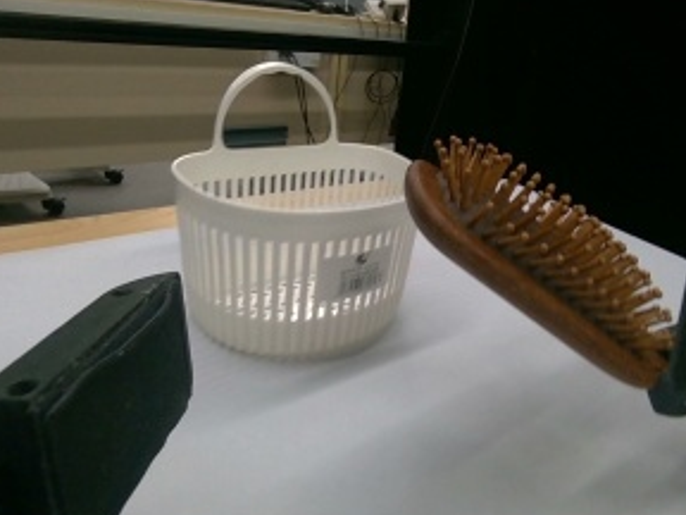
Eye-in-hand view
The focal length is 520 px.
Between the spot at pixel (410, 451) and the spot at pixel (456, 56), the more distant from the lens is the spot at pixel (456, 56).
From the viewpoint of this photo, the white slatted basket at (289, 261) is 11 inches away.
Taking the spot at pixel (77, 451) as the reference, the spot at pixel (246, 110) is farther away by 59 inches.
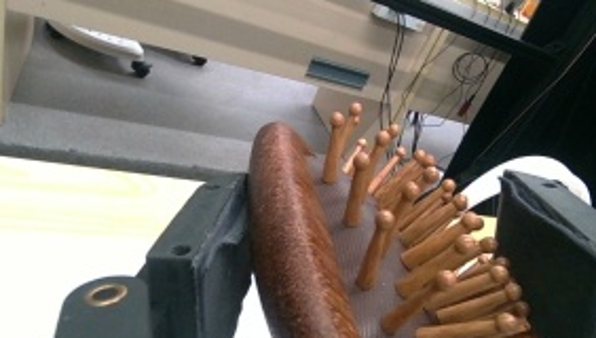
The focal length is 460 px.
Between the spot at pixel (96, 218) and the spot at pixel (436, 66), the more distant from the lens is the spot at pixel (436, 66).
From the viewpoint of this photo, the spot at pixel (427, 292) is 3 inches away.
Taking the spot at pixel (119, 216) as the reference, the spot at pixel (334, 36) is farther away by 42 inches.
